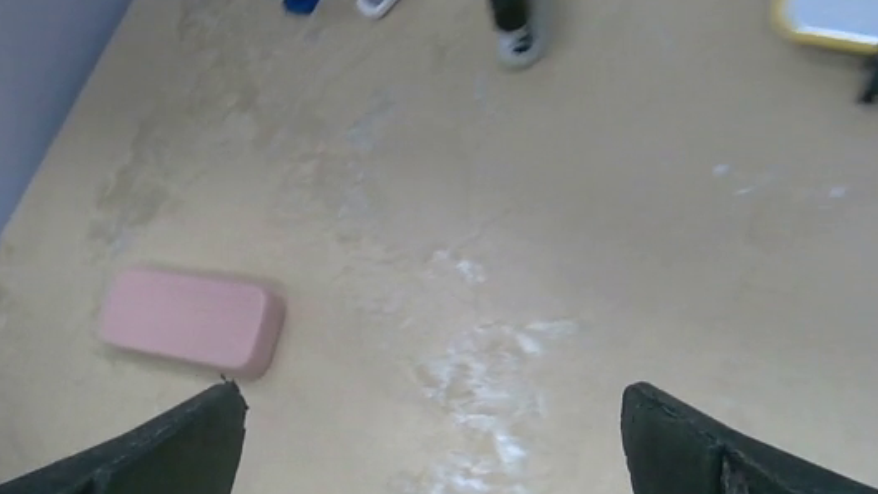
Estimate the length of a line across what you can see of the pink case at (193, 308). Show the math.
Actual span ≈ 7.1 cm
Endpoints: (181, 359), (202, 276)
Span in the image = √((202 - 181)² + (359 - 276)²) = 86 px
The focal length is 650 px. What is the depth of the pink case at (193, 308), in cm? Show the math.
Depth = focal length × actual span / span in the image = 650 × 7.1 / 86 = 53.7 cm
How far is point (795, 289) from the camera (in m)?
0.399
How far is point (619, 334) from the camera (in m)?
0.428
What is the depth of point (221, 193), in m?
0.575
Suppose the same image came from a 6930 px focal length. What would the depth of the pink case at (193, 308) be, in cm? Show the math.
Depth = focal length × actual span / span in the image = 6930 × 7.1 / 86 = 572.1 cm
